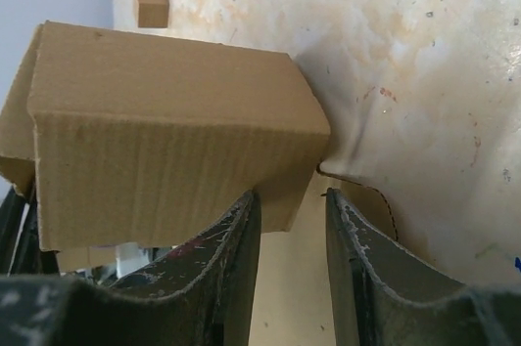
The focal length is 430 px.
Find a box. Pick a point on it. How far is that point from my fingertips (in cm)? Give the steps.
Where the fingertips would meet: pixel (292, 198), depth ≈ 14.9 cm
Box: pixel (152, 124), depth ≈ 12.1 cm
Ahead = object depth − fingertip depth = 12.1 − 14.9 = -2.8 cm
Right of the fingertips ≈ -4.0 cm
Down from the fingertips ≈ -2.5 cm
Distance = √(ahead² + right² + down²) = √((-2.8)² + (-4.0)² + (-2.5)²) = 5.5 cm
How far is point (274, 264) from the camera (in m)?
0.226
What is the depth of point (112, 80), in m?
0.129
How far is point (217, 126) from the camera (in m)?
0.132
